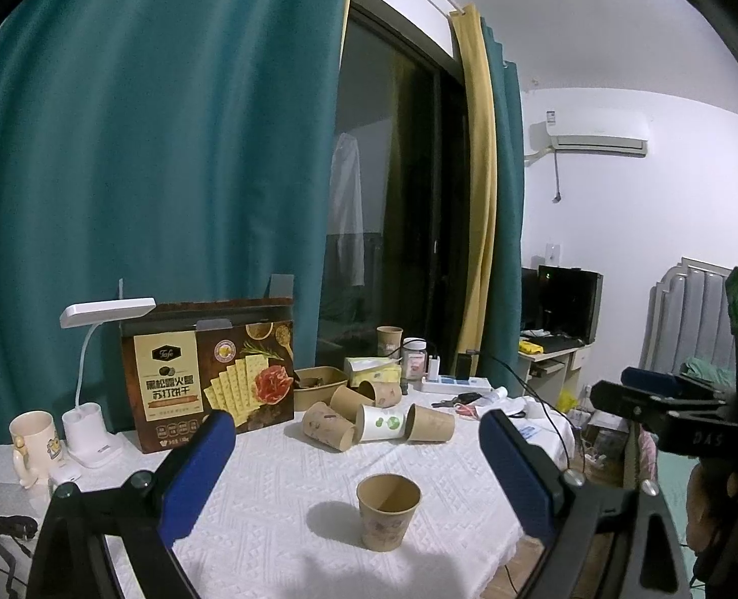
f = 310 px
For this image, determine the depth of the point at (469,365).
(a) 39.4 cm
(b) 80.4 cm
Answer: (b)
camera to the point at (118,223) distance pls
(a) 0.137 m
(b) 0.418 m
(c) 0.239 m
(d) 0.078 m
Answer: (b)
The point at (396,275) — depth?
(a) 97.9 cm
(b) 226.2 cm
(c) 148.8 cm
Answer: (c)
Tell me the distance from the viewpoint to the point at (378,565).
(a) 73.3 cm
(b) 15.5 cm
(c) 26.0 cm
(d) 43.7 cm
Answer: (c)
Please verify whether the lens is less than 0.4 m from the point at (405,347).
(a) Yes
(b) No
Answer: (b)
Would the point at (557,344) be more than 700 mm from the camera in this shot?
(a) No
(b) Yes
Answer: (b)
